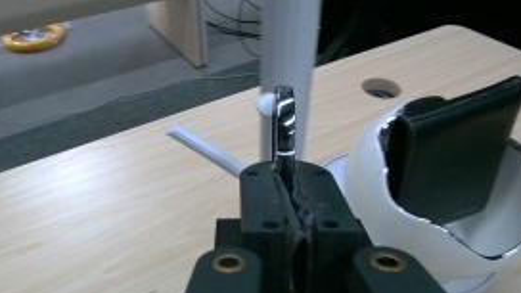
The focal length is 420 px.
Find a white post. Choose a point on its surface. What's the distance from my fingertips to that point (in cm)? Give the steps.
Where the fingertips would meet: at (284, 194), depth ≈ 11.4 cm
White post: at (297, 46), depth ≈ 15.5 cm
Ahead = object depth - fingertip depth = 15.5 - 11.4 = 4.1 cm
Right of the fingertips ≈ 0.9 cm
Down from the fingertips ≈ -5.2 cm
Total distance = √(ahead² + right² + down²) = √(4.1² + 0.9² + (-5.2)²) = 6.7 cm
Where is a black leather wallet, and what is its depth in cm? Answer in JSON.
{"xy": [447, 135], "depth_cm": 25.4}
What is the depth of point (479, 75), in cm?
57.2
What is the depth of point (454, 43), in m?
0.645
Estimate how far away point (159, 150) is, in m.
0.424
